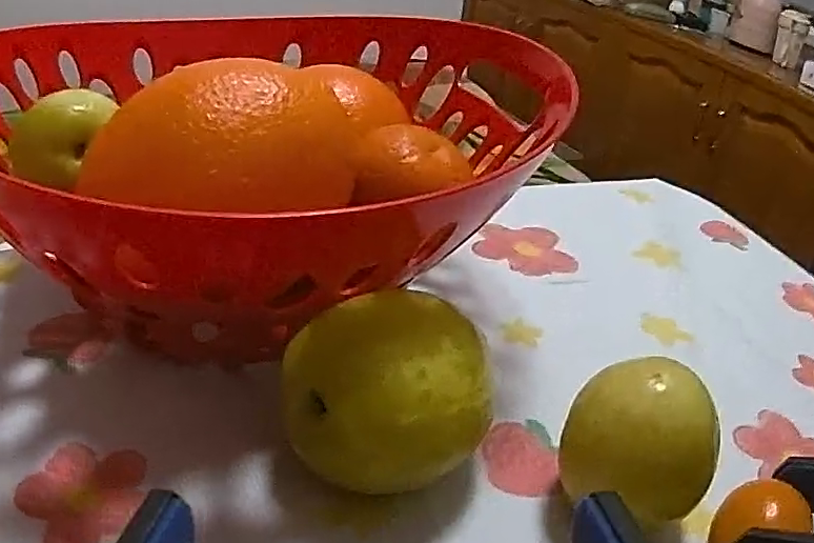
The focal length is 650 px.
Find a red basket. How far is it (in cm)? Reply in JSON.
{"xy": [196, 284], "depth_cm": 16.1}
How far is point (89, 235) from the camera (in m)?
0.142
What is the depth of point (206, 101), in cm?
16.8
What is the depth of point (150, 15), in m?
1.761
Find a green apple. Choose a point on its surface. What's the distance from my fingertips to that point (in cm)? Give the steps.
Where the fingertips would meet: at (385, 498), depth ≈ 13.1 cm
Green apple: at (389, 375), depth ≈ 16.1 cm
Forward = object depth - fingertip depth = 16.1 - 13.1 = 3.0 cm
Right of the fingertips ≈ 0.1 cm
Down from the fingertips ≈ -2.4 cm
Straight-line distance = sqrt(forward^2 + right^2 + down^2) = sqrt(3.0^2 + 0.1^2 + (-2.4)^2) = 3.8 cm
